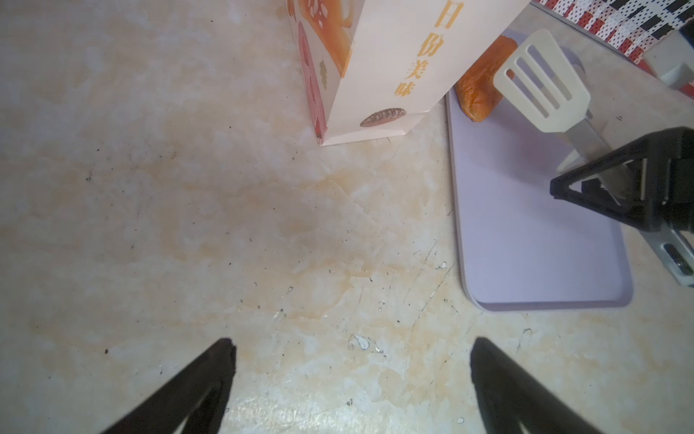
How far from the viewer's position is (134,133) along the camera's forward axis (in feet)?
0.723

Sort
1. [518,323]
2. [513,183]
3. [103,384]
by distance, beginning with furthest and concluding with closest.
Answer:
[513,183], [518,323], [103,384]

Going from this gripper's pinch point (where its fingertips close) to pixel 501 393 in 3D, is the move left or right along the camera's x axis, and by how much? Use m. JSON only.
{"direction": "right", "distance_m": 0.046}

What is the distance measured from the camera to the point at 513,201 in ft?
1.038

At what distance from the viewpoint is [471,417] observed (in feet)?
0.811

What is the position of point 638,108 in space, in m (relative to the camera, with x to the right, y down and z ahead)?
(0.526, -0.181, 0.447)

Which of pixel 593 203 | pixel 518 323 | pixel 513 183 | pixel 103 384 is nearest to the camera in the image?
pixel 103 384

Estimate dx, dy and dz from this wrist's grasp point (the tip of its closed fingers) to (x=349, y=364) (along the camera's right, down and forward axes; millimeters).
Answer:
(-2, 80, 134)

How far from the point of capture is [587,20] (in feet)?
1.571

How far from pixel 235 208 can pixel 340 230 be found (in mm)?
102

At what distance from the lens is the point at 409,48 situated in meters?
0.163

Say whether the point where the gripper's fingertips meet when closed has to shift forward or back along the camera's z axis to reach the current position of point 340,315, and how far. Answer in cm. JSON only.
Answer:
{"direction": "forward", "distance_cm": 14.1}

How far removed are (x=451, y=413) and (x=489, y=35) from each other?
0.311 m

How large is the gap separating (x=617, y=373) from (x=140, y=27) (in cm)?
65.4

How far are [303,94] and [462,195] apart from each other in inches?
8.51

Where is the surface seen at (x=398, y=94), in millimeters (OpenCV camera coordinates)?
(39, -94, 206)

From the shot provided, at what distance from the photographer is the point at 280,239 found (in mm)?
235

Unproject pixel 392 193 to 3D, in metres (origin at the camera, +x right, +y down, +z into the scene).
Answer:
(0.046, -0.021, 0.277)

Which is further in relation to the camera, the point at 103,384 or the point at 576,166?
the point at 576,166

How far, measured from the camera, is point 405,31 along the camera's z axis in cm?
14.9

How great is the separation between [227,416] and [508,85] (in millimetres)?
386

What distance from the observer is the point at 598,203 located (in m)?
0.216

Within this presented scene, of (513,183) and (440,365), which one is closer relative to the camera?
(440,365)

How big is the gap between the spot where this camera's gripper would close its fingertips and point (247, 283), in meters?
0.156

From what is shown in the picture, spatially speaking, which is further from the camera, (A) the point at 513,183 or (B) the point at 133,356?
(A) the point at 513,183

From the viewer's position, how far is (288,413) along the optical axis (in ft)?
0.679

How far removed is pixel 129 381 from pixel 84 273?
0.085m
